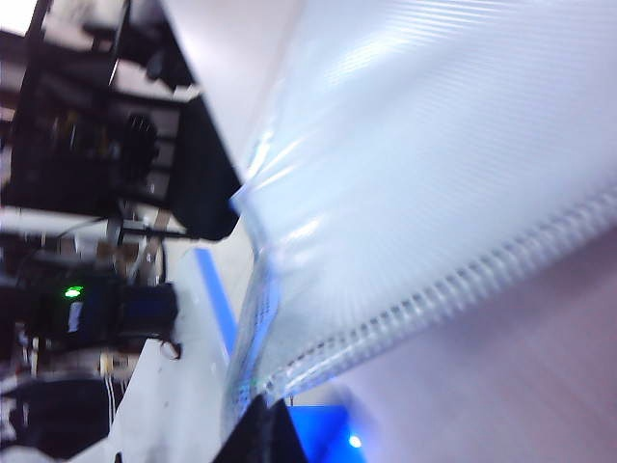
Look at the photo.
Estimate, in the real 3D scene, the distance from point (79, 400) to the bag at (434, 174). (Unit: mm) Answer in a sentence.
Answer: Taking depth into account, point (79, 400) and the bag at (434, 174) are 2537 millimeters apart.
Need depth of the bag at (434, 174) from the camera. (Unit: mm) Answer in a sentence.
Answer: The bag at (434, 174) appears at a camera distance of 219 millimeters.
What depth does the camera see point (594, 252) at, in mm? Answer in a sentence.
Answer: Point (594, 252) sits 161 millimeters from the camera.
